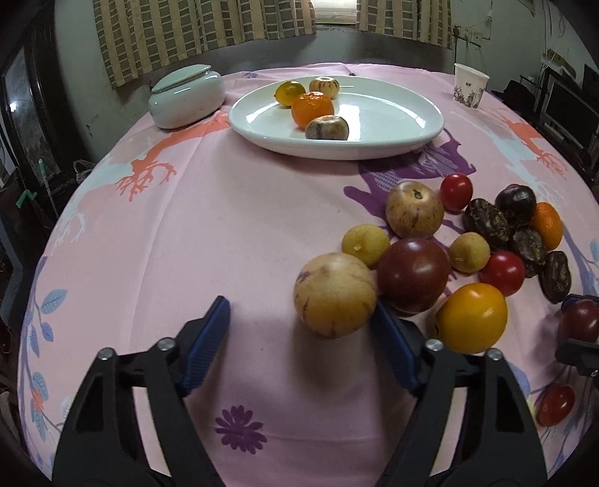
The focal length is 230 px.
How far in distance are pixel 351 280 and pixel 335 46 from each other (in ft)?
3.48

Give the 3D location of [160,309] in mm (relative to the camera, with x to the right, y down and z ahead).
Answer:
(-89, 46, 123)

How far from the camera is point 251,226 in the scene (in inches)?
6.33

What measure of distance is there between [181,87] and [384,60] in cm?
96.4

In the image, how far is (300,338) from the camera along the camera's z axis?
0.11 metres

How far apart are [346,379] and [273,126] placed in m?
0.26

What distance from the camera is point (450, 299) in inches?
3.72

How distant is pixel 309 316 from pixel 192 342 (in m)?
0.05

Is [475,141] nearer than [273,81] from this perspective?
Yes

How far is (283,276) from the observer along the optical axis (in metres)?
0.14

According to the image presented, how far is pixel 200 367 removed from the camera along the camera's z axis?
0.07 meters

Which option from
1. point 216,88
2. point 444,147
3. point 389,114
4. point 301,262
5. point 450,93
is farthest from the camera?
point 450,93

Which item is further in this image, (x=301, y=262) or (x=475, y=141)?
(x=475, y=141)

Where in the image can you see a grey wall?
(75, 75)

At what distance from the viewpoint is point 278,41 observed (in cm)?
69.6

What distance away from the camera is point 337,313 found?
93mm

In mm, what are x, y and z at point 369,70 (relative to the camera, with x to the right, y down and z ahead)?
(161, -383, 409)

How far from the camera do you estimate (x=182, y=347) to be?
0.236ft
